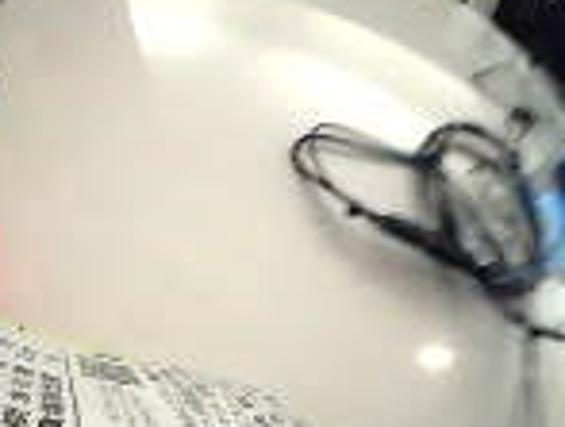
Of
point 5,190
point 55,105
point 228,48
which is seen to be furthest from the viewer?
point 228,48

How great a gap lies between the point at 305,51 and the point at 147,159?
0.214 metres

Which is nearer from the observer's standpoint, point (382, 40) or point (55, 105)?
point (55, 105)

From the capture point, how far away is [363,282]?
8.09 inches

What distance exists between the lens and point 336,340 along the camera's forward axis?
18.1 cm

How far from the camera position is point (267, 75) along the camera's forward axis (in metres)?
0.272

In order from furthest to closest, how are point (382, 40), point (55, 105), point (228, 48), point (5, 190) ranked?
point (382, 40)
point (228, 48)
point (55, 105)
point (5, 190)

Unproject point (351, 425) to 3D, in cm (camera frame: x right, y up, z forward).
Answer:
(5.3, -13.3, 16.0)

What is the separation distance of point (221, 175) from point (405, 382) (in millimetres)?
200

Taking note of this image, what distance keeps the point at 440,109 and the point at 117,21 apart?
37.5cm

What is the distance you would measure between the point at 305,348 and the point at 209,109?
0.644 ft

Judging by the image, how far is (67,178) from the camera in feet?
0.570

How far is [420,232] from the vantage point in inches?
8.19

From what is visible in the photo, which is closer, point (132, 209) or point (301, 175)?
point (132, 209)

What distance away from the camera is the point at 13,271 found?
5.29 inches

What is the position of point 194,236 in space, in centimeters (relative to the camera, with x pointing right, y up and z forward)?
(-5.7, -1.4, 18.2)

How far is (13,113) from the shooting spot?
0.185 meters

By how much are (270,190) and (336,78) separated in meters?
0.161

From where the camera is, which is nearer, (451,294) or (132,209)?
(132,209)

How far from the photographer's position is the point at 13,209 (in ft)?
0.497

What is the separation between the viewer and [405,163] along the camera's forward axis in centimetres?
26.6

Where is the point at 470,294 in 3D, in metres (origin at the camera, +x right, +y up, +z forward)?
(0.169, -0.061, 0.234)

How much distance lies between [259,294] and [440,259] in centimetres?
14.3
